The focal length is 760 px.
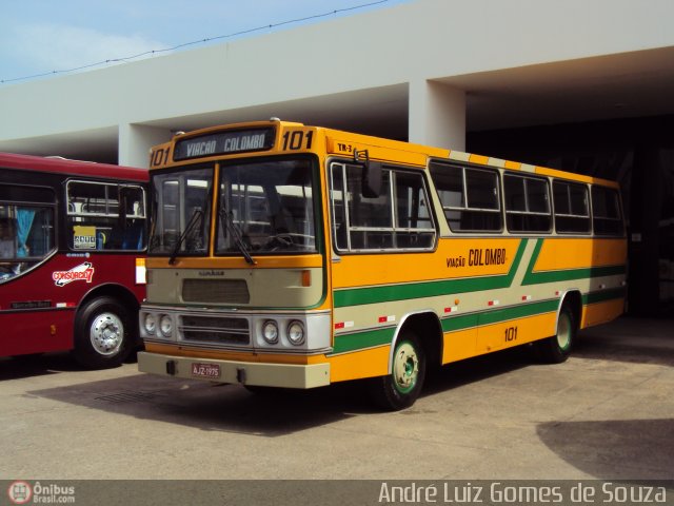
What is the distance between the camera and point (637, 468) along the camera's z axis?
5.77 meters

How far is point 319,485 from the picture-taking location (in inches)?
209

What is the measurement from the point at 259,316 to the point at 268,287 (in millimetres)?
275

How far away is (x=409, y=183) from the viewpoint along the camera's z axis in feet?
25.6

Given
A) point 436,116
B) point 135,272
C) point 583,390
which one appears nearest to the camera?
point 583,390

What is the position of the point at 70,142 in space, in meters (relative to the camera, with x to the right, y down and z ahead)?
(-7.73, -3.19, 21.95)

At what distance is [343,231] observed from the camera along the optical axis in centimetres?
695

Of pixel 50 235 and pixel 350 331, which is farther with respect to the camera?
pixel 50 235

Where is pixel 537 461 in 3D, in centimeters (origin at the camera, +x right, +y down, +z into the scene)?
(158, 164, 596)

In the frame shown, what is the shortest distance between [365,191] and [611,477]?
3.15m

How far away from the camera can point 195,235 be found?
7387mm

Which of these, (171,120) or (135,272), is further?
(171,120)

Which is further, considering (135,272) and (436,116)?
(436,116)

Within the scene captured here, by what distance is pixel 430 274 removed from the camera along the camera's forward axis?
8.04 meters

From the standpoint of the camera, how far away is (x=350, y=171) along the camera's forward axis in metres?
7.06

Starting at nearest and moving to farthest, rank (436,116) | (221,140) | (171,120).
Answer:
(221,140), (436,116), (171,120)

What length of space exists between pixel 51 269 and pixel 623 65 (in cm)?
933

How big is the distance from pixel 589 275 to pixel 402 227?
5.29 metres

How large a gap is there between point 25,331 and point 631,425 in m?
7.11

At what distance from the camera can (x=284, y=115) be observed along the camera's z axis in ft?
56.2

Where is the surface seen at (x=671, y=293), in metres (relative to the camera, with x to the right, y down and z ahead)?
(7.57, 0.92, 17.17)

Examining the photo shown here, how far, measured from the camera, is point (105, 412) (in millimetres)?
7707

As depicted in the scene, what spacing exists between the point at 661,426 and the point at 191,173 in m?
5.14
